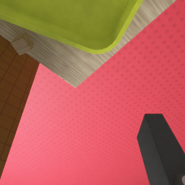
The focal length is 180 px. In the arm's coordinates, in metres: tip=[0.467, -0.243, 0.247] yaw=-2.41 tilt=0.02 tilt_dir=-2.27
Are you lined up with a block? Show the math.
Block: at (22, 43)
Spot straight below the gripper: (74, 3)
Error right in the picture: about -0.092 m
Error up in the picture: about -0.064 m
Picture right, in the arm's axes = (cos(yaw), sin(yaw)) = (cos(-2.41), sin(-2.41)) = (-0.744, -0.668)
Picture up, in the arm's axes = (-sin(yaw), cos(yaw)) = (0.668, -0.744)
Move = error right * picture right + error up * picture up = -0.092 * (-0.744, -0.668) + (-0.064) * (0.668, -0.744) = (0.026, 0.109) m
Goal = tip + move = (0.467, -0.243) + (0.026, 0.109) = (0.493, -0.134) m
Distance to move = sqrt(0.026^2 + 0.109^2) = 0.112 m
Lined up (within 0.02 m)? 0.112 >= 0.02, so no
